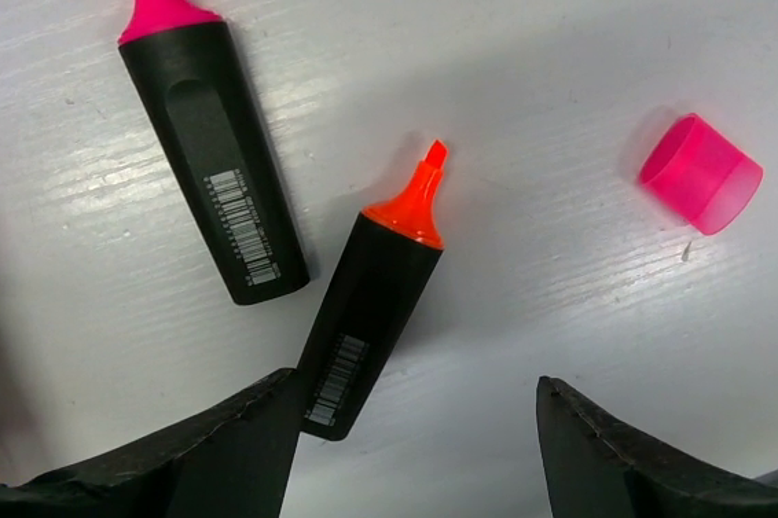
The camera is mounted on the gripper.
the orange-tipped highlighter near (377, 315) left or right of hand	left
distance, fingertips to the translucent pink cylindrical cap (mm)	110
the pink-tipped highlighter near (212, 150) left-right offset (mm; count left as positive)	+54
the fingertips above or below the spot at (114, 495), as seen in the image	above
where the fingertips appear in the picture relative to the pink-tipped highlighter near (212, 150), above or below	below
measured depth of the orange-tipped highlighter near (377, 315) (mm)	163
